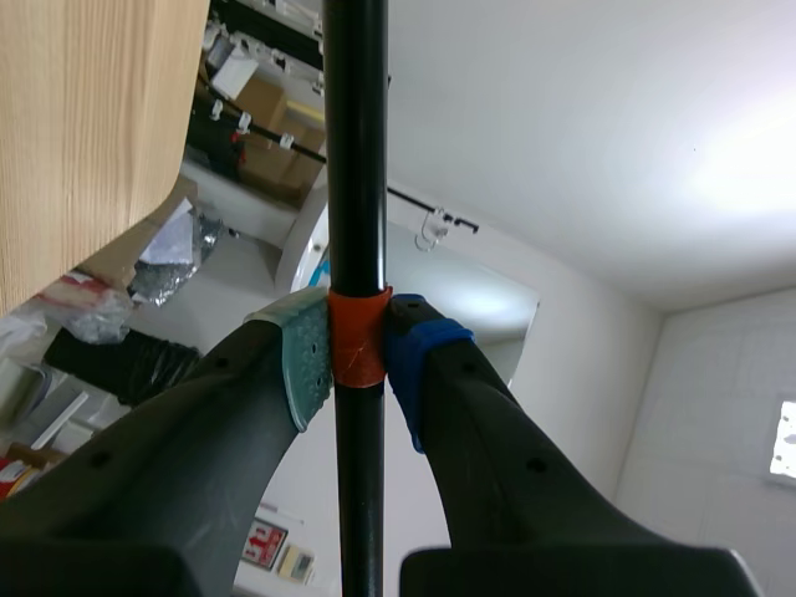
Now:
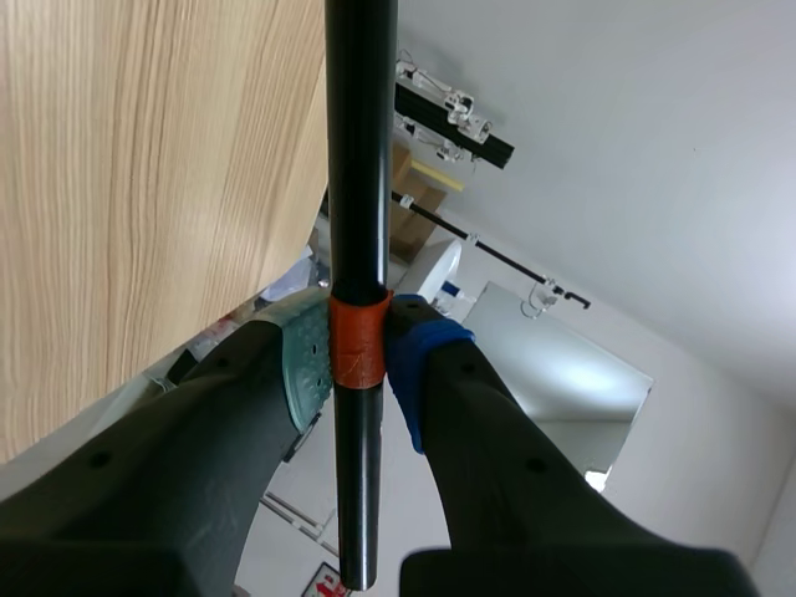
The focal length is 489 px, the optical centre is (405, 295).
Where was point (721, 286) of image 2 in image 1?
[592, 202]
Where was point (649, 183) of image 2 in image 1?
[522, 107]
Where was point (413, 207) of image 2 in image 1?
[295, 146]
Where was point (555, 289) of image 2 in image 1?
[444, 217]
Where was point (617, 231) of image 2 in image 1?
[497, 158]
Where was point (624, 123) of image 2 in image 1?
[495, 47]
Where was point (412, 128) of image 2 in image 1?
[282, 63]
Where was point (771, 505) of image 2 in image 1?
[642, 389]
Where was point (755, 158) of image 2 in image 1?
[612, 76]
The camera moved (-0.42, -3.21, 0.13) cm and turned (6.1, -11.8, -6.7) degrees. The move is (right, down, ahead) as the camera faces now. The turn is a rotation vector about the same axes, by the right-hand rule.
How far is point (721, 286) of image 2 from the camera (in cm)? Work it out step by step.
In image 1: (592, 202)
Lens distortion: small
With the camera's turn undone = (592, 202) rotated by (-6.1, 11.8, 6.7) degrees = (724, 279)
Shift in y = 279 − 286 = -7 px, too small to triangulate
Depth by eye ≈ 177.1 cm
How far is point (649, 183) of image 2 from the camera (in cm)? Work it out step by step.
In image 1: (522, 107)
Lens distortion: small
With the camera's turn undone = (522, 107) rotated by (-6.1, 11.8, 6.7) degrees = (649, 174)
Shift in y = 174 − 183 = -9 px, too small to triangulate
Depth by eye ≈ 155.3 cm
